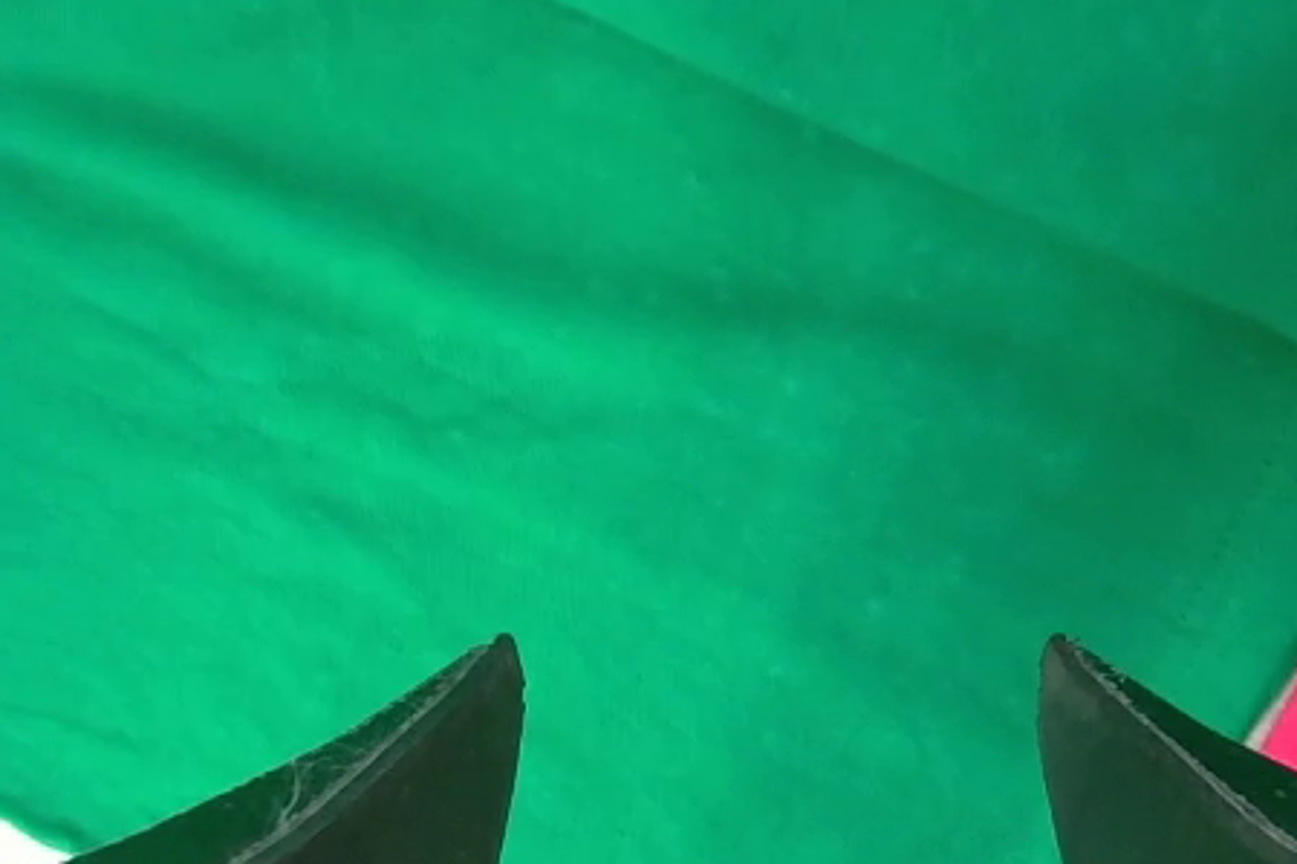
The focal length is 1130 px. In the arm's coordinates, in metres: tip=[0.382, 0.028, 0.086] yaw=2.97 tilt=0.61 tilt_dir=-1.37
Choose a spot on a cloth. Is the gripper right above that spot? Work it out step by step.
Cloth: pixel (356, 307)
Where the gripper would land: (873, 516)
Gap right in the image ~ -0.108 m
Gap up in the image ~ 0.037 m
Image right, in the arm's axes = (cos(yaw), sin(yaw)) = (cos(2.97), sin(2.97)) = (-0.985, 0.171)
Image up, in the arm's axes = (-sin(yaw), cos(yaw)) = (-0.171, -0.985)
Move = gap right * image right + gap up * image up = -0.108 * (-0.985, 0.171) + 0.037 * (-0.171, -0.985) = (0.100, -0.055) m
Goal = tip + move = (0.382, 0.028) + (0.100, -0.055) = (0.482, -0.027) m
Distance to move = sqrt(0.100**2 + (-0.055)**2) = 0.114 m
Lined up (within 0.02 m)? 0.114 >= 0.02, so no
